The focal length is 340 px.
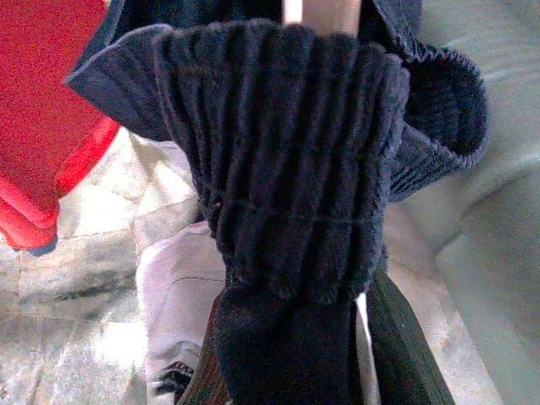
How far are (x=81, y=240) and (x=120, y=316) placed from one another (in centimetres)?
20.9

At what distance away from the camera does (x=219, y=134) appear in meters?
0.061

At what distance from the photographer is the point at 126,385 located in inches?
24.97

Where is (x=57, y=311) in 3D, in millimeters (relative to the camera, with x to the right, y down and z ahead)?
(-446, 239, 707)

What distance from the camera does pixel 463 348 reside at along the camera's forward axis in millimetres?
693

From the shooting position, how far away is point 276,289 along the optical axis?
6.1 centimetres

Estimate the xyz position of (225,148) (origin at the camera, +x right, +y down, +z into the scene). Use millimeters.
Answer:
(-8, -9, 62)

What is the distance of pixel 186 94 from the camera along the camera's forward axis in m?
0.063

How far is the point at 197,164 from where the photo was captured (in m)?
0.069

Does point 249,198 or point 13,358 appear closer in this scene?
point 249,198

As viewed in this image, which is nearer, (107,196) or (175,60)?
(175,60)

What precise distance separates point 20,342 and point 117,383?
8.66 inches

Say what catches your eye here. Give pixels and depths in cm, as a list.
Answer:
- ribbed navy knit (287,143): 5.9 cm

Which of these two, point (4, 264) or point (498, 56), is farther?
point (4, 264)

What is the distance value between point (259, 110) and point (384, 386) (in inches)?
2.08

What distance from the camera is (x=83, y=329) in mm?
694

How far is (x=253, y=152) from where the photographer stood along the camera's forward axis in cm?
6.0

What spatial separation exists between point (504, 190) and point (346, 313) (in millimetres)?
515
